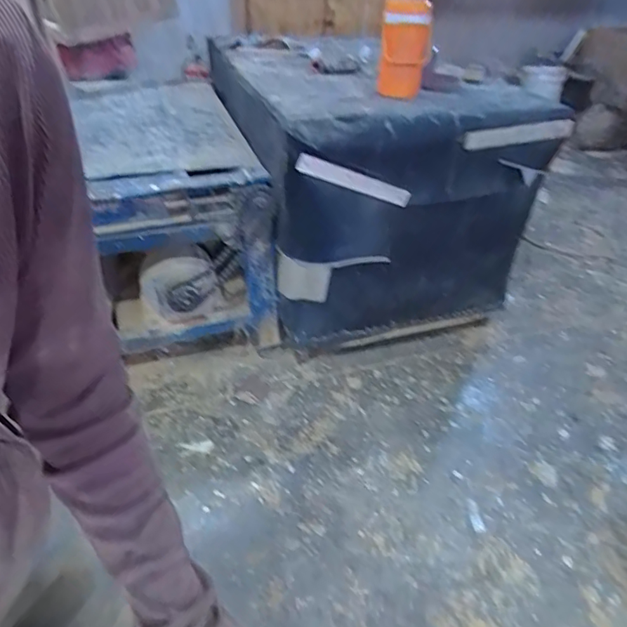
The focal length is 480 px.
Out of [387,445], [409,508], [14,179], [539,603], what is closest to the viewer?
[14,179]

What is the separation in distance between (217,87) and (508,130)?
127.4 cm

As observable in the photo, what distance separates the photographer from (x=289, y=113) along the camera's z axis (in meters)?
1.225

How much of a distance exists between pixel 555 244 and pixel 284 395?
162.8 cm

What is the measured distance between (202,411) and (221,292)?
0.398 metres

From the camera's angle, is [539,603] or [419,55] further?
[419,55]

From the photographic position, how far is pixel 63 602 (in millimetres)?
466

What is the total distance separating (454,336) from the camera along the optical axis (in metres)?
1.767

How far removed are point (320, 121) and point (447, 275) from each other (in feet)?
2.043

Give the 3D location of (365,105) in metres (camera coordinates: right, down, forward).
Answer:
(0.140, -0.563, 1.288)

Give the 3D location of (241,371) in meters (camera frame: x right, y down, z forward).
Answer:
(-0.248, 0.200, 1.646)

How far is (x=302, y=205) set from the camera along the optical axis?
1.264m

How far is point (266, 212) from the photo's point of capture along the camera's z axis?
135.8cm

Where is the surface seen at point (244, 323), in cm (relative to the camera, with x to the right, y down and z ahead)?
(-23.6, 3.6, 161.9)

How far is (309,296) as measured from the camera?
4.631ft

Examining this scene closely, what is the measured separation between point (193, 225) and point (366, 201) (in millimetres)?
479

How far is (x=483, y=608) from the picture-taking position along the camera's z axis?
1.071 m

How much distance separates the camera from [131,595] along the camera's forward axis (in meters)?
0.320

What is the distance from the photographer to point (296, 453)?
1381 mm

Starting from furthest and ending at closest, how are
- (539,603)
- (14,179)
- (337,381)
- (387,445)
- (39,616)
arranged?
(337,381) → (387,445) → (539,603) → (39,616) → (14,179)

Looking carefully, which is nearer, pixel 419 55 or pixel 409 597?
pixel 409 597

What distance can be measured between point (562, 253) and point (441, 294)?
1039 millimetres

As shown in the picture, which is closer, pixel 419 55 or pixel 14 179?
pixel 14 179
